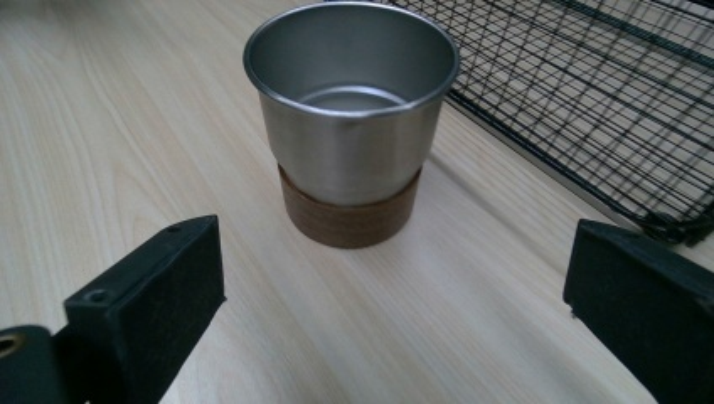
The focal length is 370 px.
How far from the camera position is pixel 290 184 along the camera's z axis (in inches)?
6.38

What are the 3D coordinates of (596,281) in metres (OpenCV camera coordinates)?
(0.054, 0.018, 0.082)

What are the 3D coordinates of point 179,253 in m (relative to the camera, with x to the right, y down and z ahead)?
(-0.035, 0.010, 0.073)

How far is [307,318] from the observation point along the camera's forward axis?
157mm

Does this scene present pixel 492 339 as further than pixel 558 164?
No

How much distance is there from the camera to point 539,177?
0.696ft

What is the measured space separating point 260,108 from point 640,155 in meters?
0.24

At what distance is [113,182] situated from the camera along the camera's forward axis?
20.2cm

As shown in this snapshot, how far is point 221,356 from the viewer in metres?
0.15

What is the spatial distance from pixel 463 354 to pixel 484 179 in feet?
0.33

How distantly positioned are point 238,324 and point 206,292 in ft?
0.26

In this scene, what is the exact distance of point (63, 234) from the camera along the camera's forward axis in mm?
180

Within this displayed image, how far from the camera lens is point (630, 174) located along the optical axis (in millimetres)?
213

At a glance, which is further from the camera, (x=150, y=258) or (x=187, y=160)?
(x=187, y=160)

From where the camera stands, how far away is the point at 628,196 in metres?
0.20

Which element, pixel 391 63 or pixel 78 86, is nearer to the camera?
pixel 391 63

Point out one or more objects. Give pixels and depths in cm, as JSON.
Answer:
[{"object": "cup", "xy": [352, 118], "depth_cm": 11.2}]

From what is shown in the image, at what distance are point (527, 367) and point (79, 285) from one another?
0.646 ft
